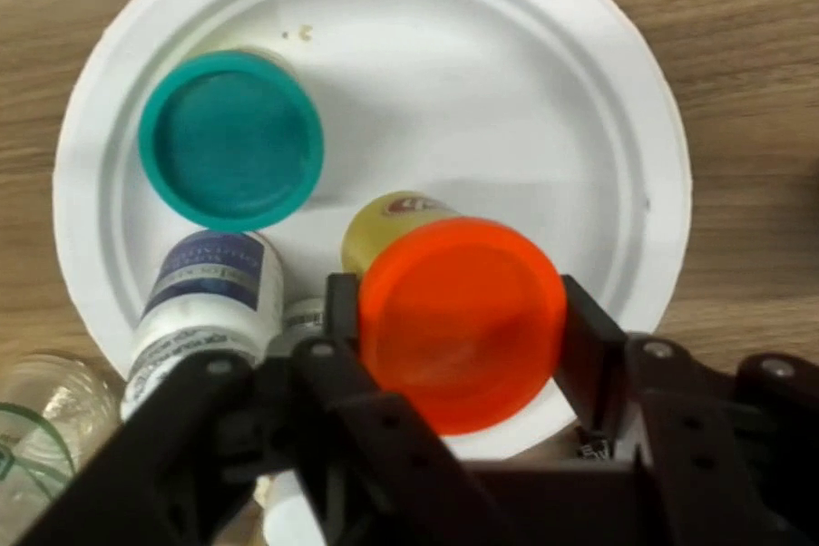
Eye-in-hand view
object width the teal-lidded tub ... 2.0 inches
distance from camera to the white plate ... 9.1 inches
dist the teal-lidded tub located at (232, 140) to the white plate located at (463, 102) ... 3.5 inches
